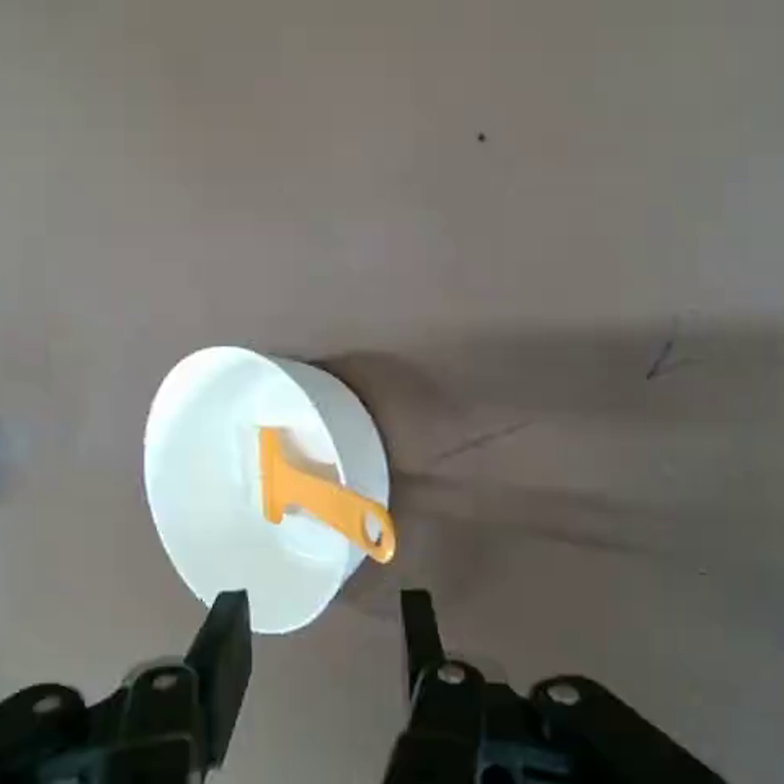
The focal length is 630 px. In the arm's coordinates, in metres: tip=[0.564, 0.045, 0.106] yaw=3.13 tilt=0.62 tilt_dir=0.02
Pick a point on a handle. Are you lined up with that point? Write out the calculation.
Handle: pixel (338, 507)
Going straight down, the gripper lands at: (501, 507)
Error right in the image: about -0.041 m
Error up in the image: about 0.005 m
Image right, in the arm's axes = (cos(yaw), sin(yaw)) = (cos(3.13), sin(3.13)) = (-1.000, 0.012)
Image up, in the arm's axes = (-sin(yaw), cos(yaw)) = (-0.012, -1.000)
Move = error right * image right + error up * image up = -0.041 * (-1.000, 0.012) + 0.005 * (-0.012, -1.000) = (0.041, -0.005) m
New position = tip + move = (0.564, 0.045) + (0.041, -0.005) = (0.605, 0.040) m
Distance to move = sqrt(0.041^2 + (-0.005)^2) = 0.041 m
Lined up (within 0.02 m)? 0.041 >= 0.02, so no
